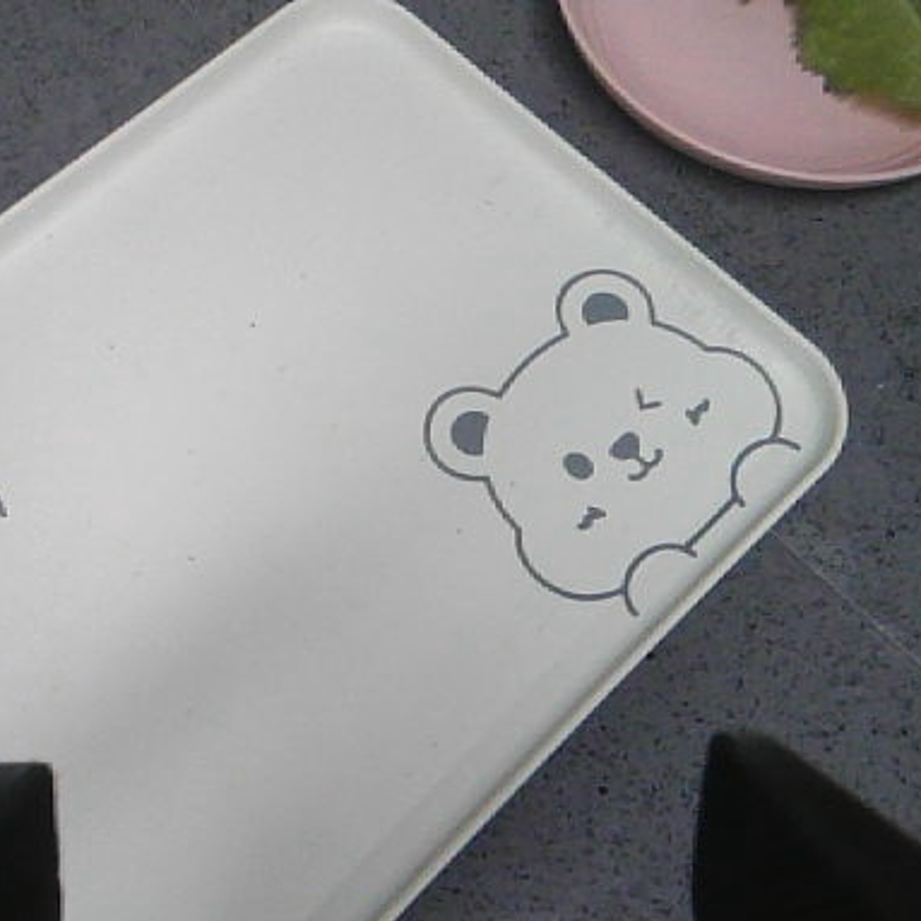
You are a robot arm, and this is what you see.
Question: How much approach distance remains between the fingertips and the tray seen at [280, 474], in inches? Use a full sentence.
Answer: Along the tool axis, the tray seen at [280, 474] sits beyond the tool tip by 11.2 in.

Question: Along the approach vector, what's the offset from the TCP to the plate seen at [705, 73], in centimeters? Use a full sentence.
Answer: The remaining forward travel before the fingers are even with the plate seen at [705, 73] is 39.5 cm.

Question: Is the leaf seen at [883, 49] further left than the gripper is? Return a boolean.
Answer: False

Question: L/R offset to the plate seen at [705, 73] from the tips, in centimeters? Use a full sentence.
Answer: The horizontal offset in the image from the tool tip to the plate seen at [705, 73] is 13.7 cm right.

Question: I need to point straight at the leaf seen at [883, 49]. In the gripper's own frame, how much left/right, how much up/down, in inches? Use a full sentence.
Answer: In the gripper frame, pointing the fingers straight at the leaf seen at [883, 49] calls for a shift of 8.0 in right and 2.9 in up.

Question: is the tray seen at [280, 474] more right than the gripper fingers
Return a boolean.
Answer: False

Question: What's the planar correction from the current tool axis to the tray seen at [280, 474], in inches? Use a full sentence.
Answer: To line the gripper up with the tray seen at [280, 474] in its own frame, it should move 1.0 in left and 2.4 in down.

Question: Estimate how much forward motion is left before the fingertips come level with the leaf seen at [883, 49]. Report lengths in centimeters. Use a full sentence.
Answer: Moving straight along its axis, the tool tip reaches the level of the leaf seen at [883, 49] after 39.0 cm.

